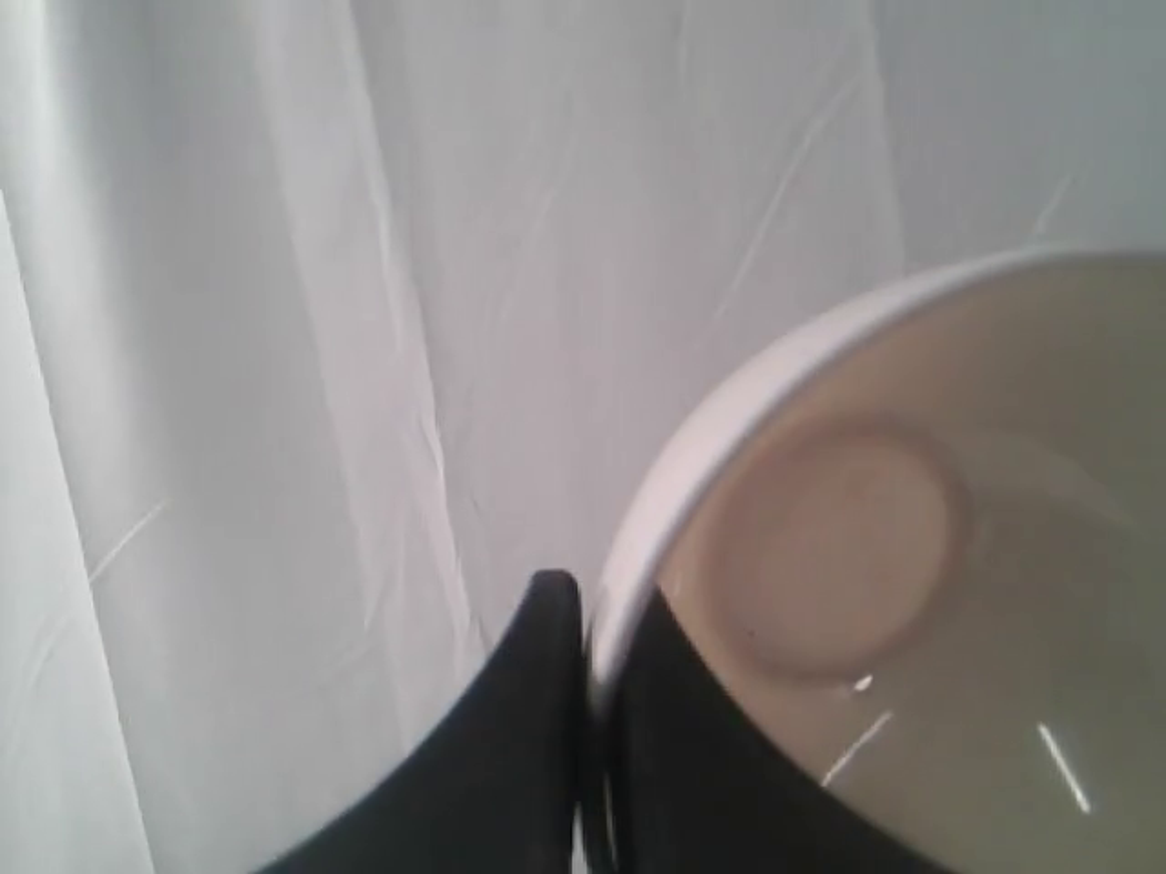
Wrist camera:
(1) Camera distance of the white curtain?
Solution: The white curtain sits about 51.6 cm away.
